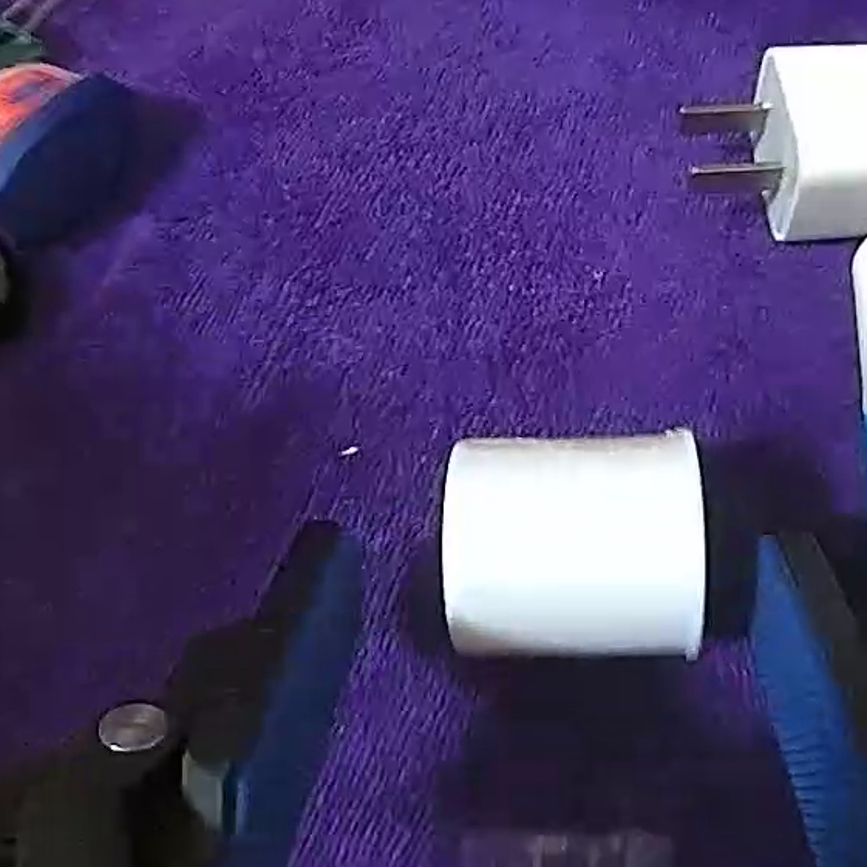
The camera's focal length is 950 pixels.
camera-relative depth of the purple towel seen at (413, 119) versus the small white cylinder: farther or closer?
Answer:
Farther
Which way should someone move the white plug adapter so it appears centred left-to-right in the photo, with the camera unchanged?
Answer:
Left
in this photo, which way does the small white cylinder have to slide to end up at the white plug adapter: right or left?
Answer:
Right
Is the small white cylinder too wide to fit between gripper fingers that open to 70 mm? Write 1 for yes and 0 for no.
Answer:
0
which way does the small white cylinder need to move to get to the purple towel seen at (413, 119)? left or right?
Answer:
Left
